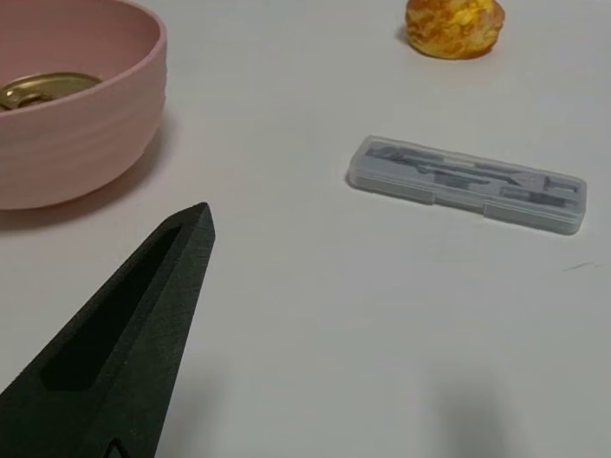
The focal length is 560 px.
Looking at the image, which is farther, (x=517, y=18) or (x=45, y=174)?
(x=517, y=18)

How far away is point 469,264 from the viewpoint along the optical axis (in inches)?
10.44

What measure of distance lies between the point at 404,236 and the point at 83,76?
0.704ft

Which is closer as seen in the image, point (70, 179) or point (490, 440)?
point (490, 440)

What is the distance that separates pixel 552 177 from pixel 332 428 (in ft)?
0.610

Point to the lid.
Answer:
(34, 91)

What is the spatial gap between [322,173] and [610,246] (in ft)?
0.529

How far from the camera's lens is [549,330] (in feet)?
0.759

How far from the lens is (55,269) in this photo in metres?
0.278

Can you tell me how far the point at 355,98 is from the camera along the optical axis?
1.305 ft

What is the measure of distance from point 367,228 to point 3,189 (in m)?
0.167

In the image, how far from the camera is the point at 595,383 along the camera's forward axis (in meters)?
0.210

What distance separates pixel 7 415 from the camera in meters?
0.073

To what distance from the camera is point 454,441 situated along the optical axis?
0.196 meters

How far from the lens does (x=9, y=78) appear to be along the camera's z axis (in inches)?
13.93

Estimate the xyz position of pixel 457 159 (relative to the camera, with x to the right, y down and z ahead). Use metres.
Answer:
(0.087, -0.039, 0.313)

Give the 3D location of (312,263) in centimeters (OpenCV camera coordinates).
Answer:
(0.4, 1.7, 27.1)

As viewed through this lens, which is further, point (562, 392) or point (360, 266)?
point (360, 266)
